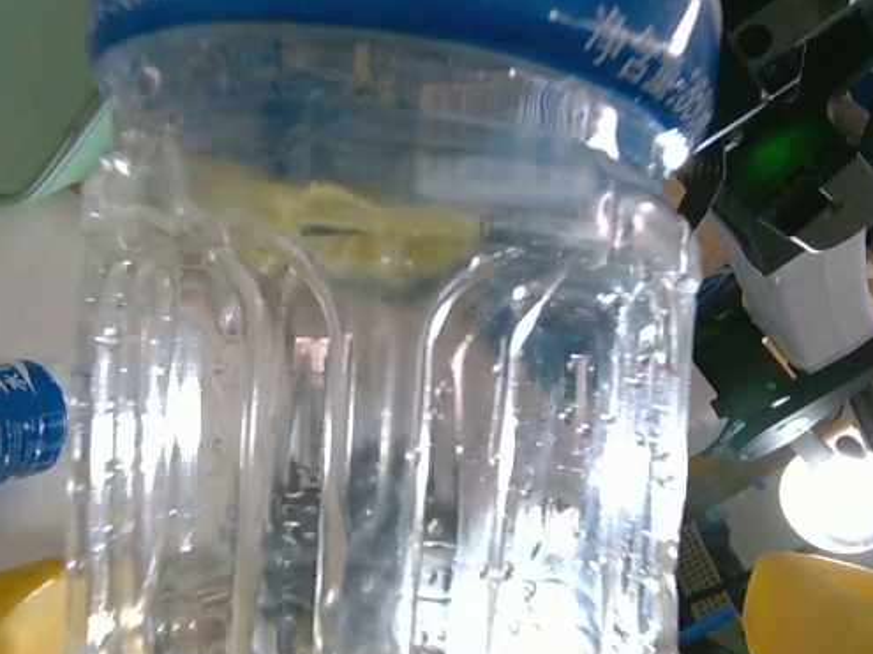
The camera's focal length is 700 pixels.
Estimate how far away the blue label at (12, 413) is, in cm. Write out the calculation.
Real size ~ 5.8 cm
Opposite edges: (0, 365), (28, 473)
Size in pixels = sqrt((28 - 0)**2 + (473 - 365)**2) = 112 px
Distance from the camera = focal length * real size / size in pixels = 700 * 5.8 / 112 = 36.2 cm
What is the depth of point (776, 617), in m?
0.09
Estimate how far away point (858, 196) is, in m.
0.23
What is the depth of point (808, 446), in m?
0.49
